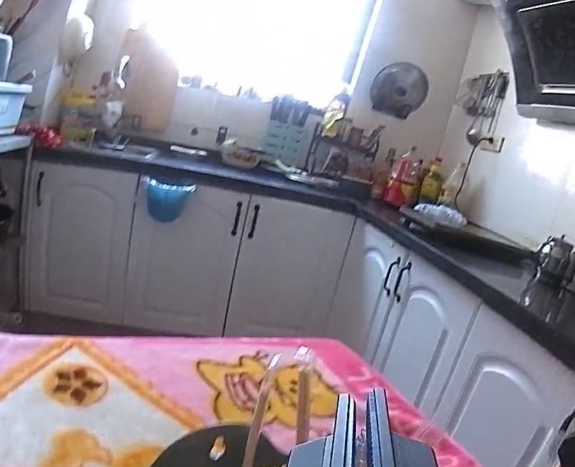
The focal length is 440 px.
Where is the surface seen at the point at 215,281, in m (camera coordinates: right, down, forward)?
(-0.271, 0.175, 1.620)

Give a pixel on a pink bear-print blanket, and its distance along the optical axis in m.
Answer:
(1, 421), 0.386 m

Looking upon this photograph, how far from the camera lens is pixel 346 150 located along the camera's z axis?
204.9cm

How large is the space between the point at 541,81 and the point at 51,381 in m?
1.707

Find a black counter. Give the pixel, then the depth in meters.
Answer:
(496, 294), 0.812 meters

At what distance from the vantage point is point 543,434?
0.609 metres

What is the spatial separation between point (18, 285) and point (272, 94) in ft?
4.608

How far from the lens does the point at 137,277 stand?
1559mm

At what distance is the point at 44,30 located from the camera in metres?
1.470

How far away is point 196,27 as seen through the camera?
197.4 cm

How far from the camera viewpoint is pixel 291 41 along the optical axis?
2.073 metres

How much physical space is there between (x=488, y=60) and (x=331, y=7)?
84.5 centimetres

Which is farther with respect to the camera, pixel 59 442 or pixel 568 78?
pixel 568 78

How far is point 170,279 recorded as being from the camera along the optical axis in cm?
158.4

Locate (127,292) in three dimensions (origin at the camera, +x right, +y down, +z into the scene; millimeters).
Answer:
(-608, 203, 1568)

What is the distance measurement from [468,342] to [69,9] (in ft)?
6.213

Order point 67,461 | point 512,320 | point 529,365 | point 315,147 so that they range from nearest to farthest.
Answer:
point 67,461 → point 529,365 → point 512,320 → point 315,147

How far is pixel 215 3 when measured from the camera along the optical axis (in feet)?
6.452

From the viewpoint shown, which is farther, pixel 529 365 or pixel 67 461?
pixel 529 365
